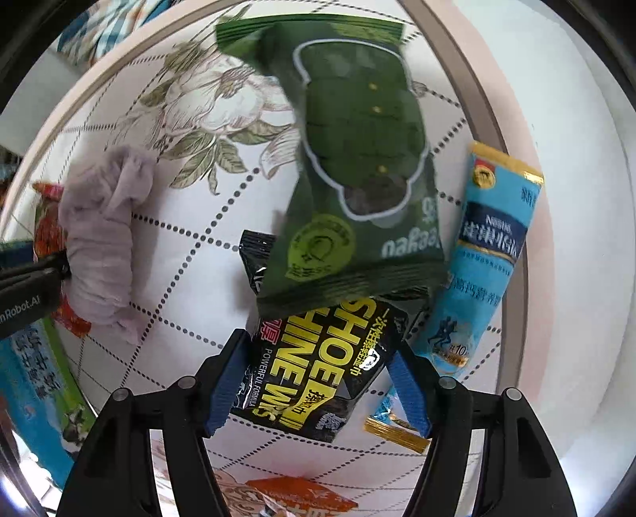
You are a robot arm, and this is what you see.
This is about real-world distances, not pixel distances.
How far do you reckon the spot at [329, 310] is from the spot at [272, 88]?
=> That's roughly 102 millimeters.
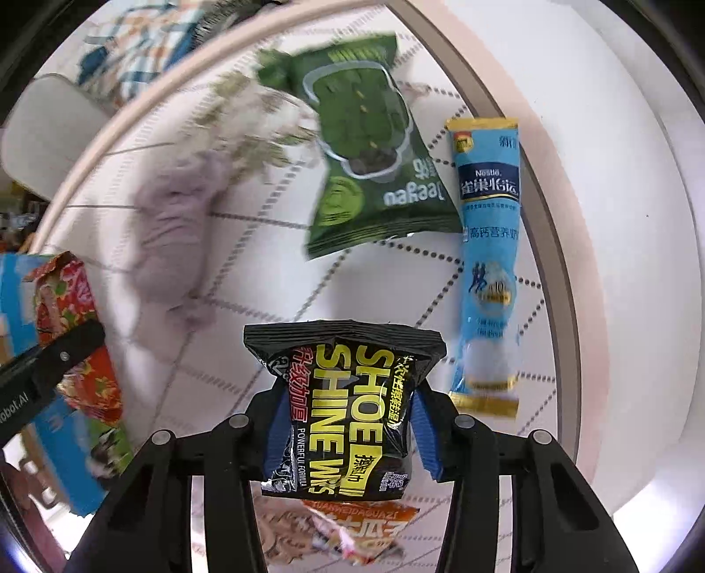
How far do you reckon the spot at [131, 304] is from the spot at [505, 455]?
=> That's roughly 244 millimeters.
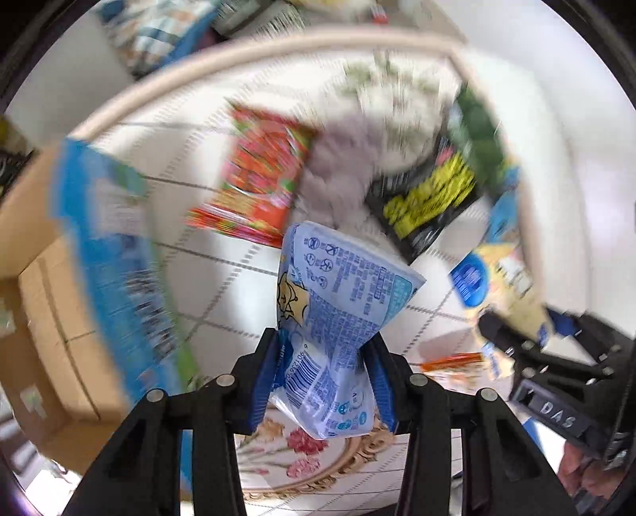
How far do you reckon the spot at [425, 111] is from the spot at [196, 353]?
=> That's roughly 305 millimeters.
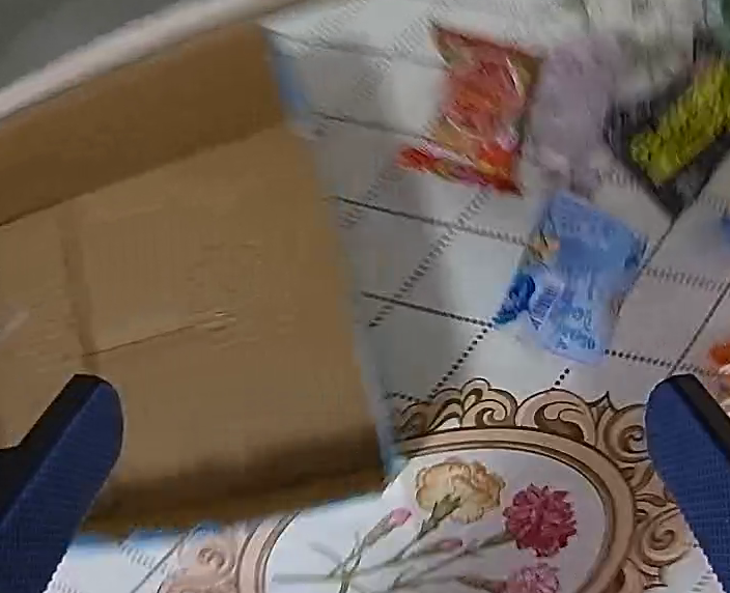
How far do you reckon the spot at [74, 118] is from the spot at [292, 259]?
=> That's roughly 157 millimeters.
